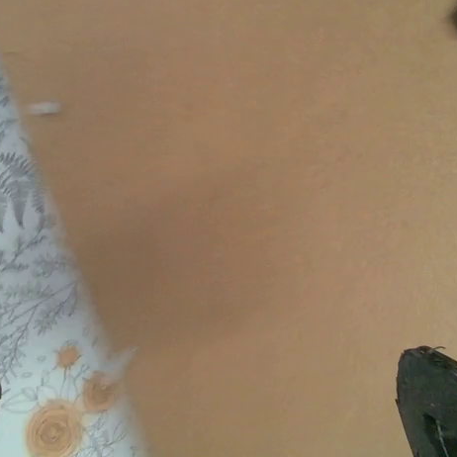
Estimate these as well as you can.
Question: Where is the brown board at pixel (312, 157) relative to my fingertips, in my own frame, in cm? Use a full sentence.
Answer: Getting the fingertips onto the brown board at pixel (312, 157) requires moving 6.6cm to the right, 0.1cm up and 16.1cm forward.

